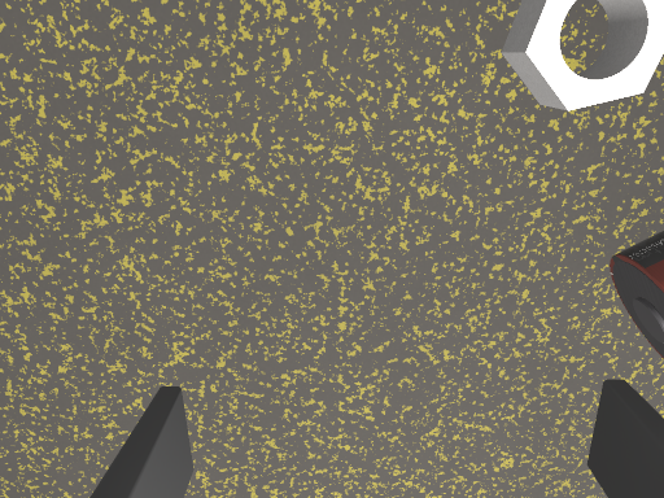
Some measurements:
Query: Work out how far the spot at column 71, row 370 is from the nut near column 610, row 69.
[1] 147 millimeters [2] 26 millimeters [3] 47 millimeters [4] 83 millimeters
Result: 1
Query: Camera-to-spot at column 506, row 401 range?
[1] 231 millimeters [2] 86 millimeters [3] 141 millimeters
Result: 3
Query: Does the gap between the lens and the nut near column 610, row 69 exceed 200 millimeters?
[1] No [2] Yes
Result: 1
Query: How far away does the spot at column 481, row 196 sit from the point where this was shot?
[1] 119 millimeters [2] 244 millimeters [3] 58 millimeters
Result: 1
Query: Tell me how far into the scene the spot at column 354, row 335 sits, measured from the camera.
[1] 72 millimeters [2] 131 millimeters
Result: 2
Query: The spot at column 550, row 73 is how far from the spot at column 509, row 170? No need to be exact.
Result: 26 millimeters
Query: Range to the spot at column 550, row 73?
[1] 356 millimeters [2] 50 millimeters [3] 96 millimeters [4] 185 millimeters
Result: 3
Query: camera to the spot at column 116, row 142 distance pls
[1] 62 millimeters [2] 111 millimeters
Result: 2
